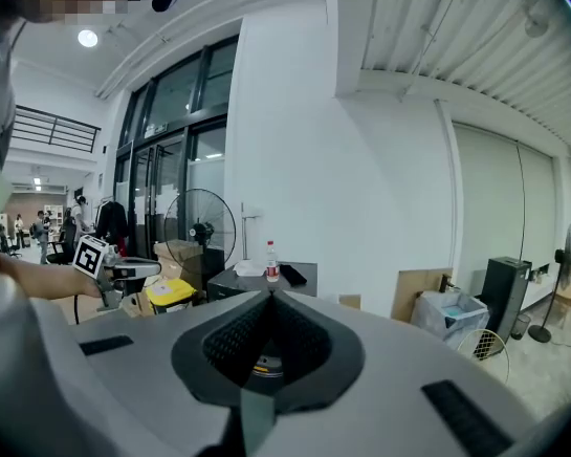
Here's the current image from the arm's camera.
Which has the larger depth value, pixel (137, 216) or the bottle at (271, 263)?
It would be pixel (137, 216).
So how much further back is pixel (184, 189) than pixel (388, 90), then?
0.9 m farther.
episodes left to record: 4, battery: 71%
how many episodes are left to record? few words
4 episodes left
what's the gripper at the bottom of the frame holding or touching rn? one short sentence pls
It doesn't appear to be holding or touching anything.
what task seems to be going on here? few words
Unclear, no manipulation underway in view
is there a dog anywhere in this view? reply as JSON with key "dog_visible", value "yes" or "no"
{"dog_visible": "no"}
